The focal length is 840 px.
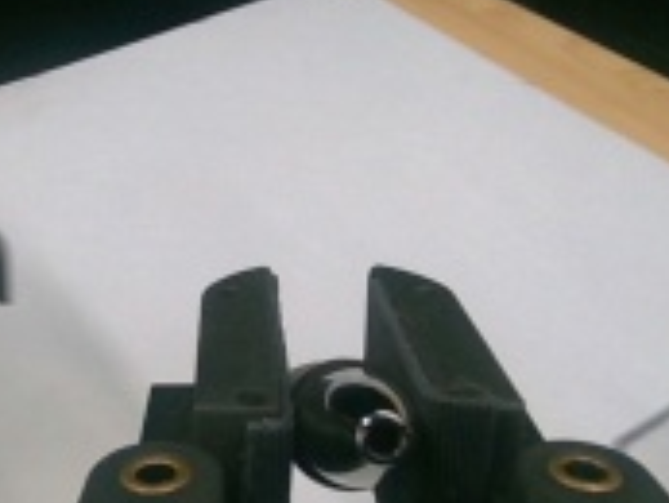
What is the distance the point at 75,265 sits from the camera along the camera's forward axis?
0.401 meters

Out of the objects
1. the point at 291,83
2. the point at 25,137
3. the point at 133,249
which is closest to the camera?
the point at 133,249

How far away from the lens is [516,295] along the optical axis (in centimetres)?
39.4

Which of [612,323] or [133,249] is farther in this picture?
[133,249]

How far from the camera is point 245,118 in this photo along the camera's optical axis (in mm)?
499

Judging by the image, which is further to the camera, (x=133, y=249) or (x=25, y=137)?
(x=25, y=137)

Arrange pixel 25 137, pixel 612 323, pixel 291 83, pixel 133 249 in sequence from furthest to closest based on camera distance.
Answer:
pixel 291 83, pixel 25 137, pixel 133 249, pixel 612 323

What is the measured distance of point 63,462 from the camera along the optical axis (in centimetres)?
31.6

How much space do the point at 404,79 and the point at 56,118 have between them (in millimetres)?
216

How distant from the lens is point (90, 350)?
0.360 metres

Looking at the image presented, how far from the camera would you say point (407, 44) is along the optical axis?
571 millimetres

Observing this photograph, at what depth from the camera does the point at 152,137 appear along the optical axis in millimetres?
484

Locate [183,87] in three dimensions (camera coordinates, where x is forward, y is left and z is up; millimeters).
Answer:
(525, 96, 103)

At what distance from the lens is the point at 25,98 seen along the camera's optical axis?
0.512m

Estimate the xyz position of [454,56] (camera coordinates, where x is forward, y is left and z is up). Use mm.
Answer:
(560, -75, 125)

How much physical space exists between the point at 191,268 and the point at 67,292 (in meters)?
0.060

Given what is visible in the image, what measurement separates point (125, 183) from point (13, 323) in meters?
0.111

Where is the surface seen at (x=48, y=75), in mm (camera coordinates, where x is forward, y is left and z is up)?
(533, 187, 115)

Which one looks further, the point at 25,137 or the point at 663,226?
the point at 25,137

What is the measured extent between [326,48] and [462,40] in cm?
10.6

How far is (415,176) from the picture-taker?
46.1 cm

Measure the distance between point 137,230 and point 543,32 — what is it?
349mm
